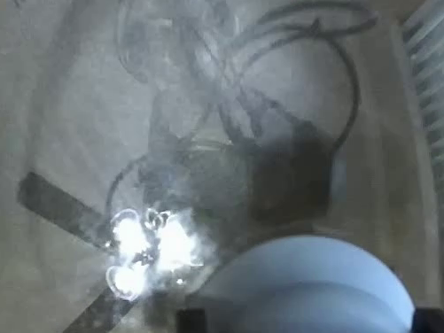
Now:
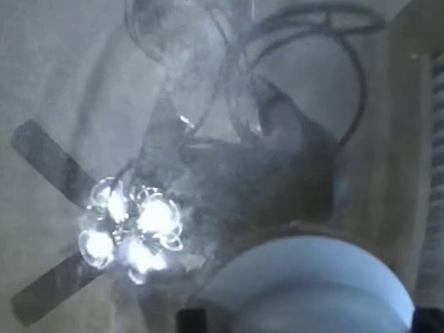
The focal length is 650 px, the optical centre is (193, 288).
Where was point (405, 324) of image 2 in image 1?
moved
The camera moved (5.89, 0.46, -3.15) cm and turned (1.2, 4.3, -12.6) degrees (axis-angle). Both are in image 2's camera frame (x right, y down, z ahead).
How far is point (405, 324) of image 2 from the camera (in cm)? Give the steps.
In image 1: it moved, so can't triangulate
Depth by eye: about 15.6 cm
